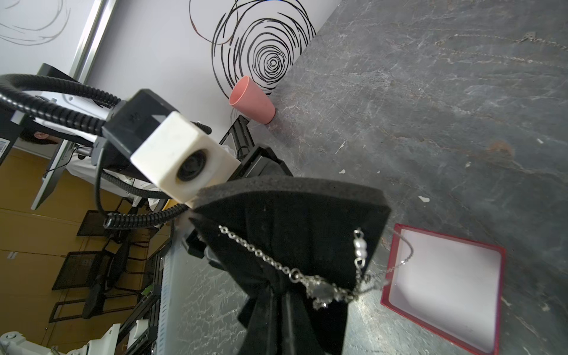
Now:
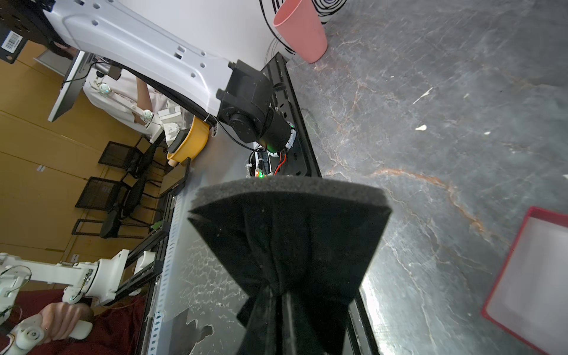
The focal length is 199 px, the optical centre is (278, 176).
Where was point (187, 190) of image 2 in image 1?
[174, 249]
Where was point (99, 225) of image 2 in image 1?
[81, 305]
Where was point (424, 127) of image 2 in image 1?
[344, 171]
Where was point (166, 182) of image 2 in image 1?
[153, 245]
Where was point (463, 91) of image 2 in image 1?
[362, 143]
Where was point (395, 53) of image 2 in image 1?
[320, 115]
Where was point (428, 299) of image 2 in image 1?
[361, 302]
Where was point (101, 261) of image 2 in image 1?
[91, 343]
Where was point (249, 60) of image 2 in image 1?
[217, 124]
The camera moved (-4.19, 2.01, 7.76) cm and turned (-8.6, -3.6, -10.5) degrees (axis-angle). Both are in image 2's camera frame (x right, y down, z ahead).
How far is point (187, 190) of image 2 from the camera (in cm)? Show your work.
Same point in image 1: (174, 249)
Lens distortion: small
Without the rotation = (174, 249) rotated by (8.6, 3.6, 10.5) degrees = (185, 198)
Shift in y = 198 - 190 = 8 px, too small to triangulate
Estimated depth ≈ 62.9 cm
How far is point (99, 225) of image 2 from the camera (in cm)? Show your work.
Same point in image 1: (81, 305)
Lens distortion: small, but non-square pixels can throw off triangulation
Estimated depth ≈ 255.6 cm
